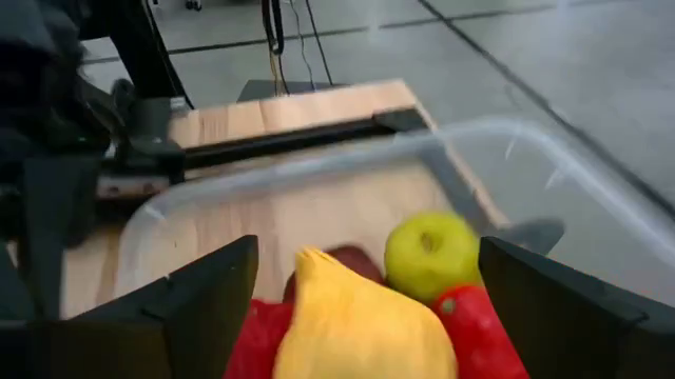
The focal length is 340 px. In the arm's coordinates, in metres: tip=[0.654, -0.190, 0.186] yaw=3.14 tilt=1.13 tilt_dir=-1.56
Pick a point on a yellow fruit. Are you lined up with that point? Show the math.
Yellow fruit: at (359, 322)
Spot straight below the gripper: (365, 309)
Error right in the picture ≈ -0.003 m
Error up in the picture ≈ -0.005 m
Picture right, in the arm's axes = (cos(yaw), sin(yaw)) = (cos(3.14), sin(3.14)) = (-1.000, 0.002)
Picture up, in the arm's axes = (-sin(yaw), cos(yaw)) = (-0.002, -1.000)
Move = error right × picture right + error up × picture up = -0.003 × (-1.000, 0.002) + (-0.005) × (-0.002, -1.000) = (0.003, 0.005) m
New position = tip + move = (0.654, -0.190) + (0.003, 0.005) = (0.657, -0.185) m
Length of the move = √(0.003² + 0.005²) = 0.006 m
Lined up (within 0.02 m)? 0.006 < 0.02, so yes
